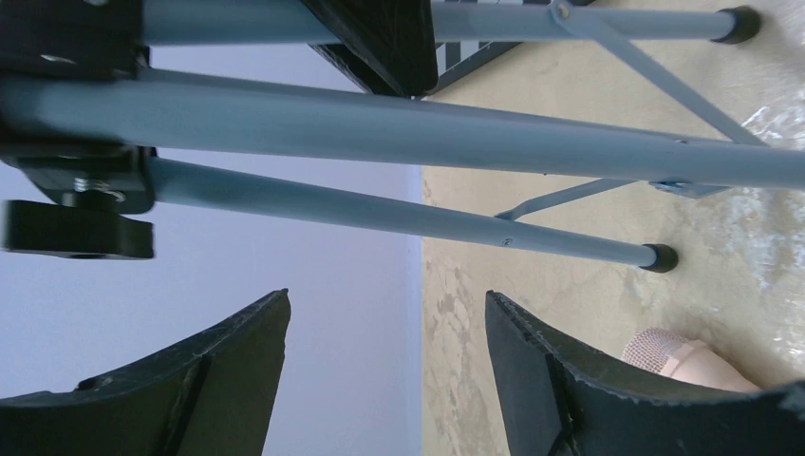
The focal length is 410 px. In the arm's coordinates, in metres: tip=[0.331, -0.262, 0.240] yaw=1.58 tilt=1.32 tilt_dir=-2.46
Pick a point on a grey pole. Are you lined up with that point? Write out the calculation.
Grey pole: pixel (172, 109)
Spot straight below the gripper: (748, 278)
Error right in the picture ≈ 0.043 m, after correcting for the viewing angle (in raw pixels, the point is left of the landing spot)
Error up in the picture ≈ 0.048 m
Picture right, in the arm's axes = (cos(yaw), sin(yaw)) = (cos(1.58), sin(1.58)) = (-0.009, 1.000)
Picture up, in the arm's axes = (-sin(yaw), cos(yaw)) = (-1.000, -0.009)
Move = error right · picture right + error up · picture up = 0.043 · (-0.009, 1.000) + 0.048 · (-1.000, -0.009) = (-0.048, 0.043) m
Goal = tip + move = (0.331, -0.262) + (-0.048, 0.043) = (0.283, -0.219) m
Length of the move = √((-0.048)² + 0.043²) = 0.064 m
Lined up (within 0.02 m)? 0.064 ≥ 0.02, so no
